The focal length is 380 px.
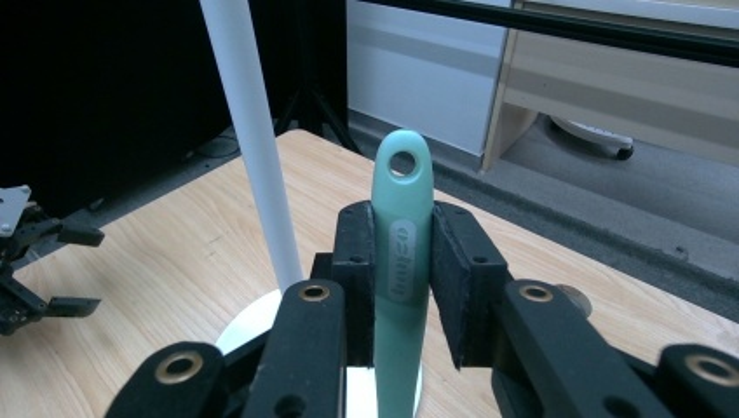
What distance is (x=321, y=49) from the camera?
153.5 cm

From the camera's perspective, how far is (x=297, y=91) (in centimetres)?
160.8

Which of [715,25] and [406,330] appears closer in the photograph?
[406,330]

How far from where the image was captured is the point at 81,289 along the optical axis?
447 millimetres

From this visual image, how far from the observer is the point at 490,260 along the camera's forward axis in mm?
76

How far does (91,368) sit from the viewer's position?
1.221 feet

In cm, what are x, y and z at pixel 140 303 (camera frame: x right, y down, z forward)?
(-26.0, 10.7, 42.9)

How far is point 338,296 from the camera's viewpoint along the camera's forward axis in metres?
0.069

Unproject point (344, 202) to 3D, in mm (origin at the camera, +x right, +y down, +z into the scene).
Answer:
(-35, -11, 559)

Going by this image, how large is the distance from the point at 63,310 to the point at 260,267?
0.193 meters

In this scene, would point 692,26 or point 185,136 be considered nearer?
point 692,26

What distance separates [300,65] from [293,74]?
0.226 ft

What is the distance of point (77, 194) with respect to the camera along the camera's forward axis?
50.87 inches

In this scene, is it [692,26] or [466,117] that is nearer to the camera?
[692,26]

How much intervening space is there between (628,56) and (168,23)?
1.499 m

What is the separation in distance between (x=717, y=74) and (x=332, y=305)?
1.402 meters

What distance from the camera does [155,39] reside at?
1.294 m

